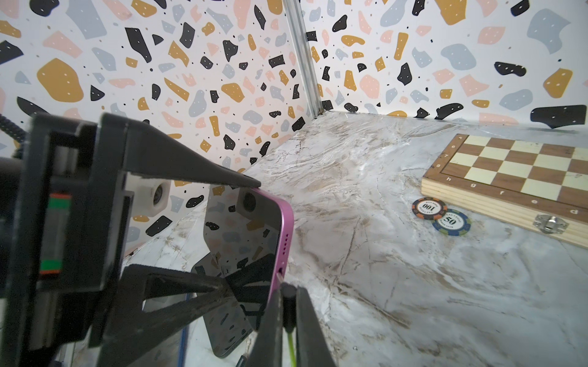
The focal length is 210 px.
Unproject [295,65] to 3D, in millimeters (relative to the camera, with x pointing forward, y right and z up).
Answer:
(636, 17, 337)

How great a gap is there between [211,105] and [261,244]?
0.495 m

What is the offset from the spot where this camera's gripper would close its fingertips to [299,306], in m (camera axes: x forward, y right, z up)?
(-0.015, 0.003, 0.005)

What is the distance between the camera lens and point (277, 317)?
0.245 feet

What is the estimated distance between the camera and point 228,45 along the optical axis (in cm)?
51.5

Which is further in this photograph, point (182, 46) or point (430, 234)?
point (182, 46)

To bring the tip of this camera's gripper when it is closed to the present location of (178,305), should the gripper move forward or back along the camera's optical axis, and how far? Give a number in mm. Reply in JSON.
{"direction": "forward", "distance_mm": 24}

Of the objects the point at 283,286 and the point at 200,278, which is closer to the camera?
the point at 283,286

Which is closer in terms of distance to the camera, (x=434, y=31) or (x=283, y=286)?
(x=283, y=286)

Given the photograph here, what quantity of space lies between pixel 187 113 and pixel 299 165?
29.7 centimetres

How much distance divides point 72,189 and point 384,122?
535 mm

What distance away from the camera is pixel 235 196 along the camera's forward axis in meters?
0.160

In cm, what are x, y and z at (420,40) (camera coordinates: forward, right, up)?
(41.2, 26.3, 26.5)

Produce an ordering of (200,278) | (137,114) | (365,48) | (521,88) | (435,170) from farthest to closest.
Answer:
1. (365,48)
2. (137,114)
3. (521,88)
4. (435,170)
5. (200,278)

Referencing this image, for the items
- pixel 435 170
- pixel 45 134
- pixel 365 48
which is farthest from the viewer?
pixel 365 48

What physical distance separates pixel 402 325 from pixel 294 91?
61.8 centimetres

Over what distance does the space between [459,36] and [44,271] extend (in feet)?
1.847

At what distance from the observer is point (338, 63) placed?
574mm

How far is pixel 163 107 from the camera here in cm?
47.0

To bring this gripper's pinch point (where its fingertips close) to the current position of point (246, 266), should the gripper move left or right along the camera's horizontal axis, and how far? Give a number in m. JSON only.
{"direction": "left", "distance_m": 0.029}

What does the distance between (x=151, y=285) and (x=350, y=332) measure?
18.7 cm

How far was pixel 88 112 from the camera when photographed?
0.399 m

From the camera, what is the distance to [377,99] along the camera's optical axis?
0.548 metres

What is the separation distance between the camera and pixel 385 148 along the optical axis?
1.363 ft

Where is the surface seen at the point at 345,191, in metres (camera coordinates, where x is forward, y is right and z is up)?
(0.362, 0.098, -0.015)

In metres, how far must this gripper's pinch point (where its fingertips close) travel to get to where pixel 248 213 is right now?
0.060

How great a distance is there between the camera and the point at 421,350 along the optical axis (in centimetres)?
18.3
